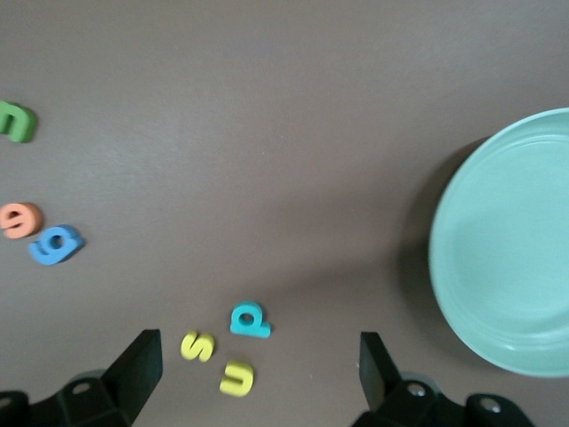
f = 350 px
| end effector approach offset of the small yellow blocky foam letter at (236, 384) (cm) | 10.0 |
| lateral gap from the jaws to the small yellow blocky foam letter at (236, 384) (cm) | left: 2.9 |
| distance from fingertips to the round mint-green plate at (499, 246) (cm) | 20.8 |
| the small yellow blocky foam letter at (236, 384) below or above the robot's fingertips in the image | below |
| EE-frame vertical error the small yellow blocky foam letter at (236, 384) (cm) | down: 8.8 |
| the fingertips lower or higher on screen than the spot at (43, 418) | higher |
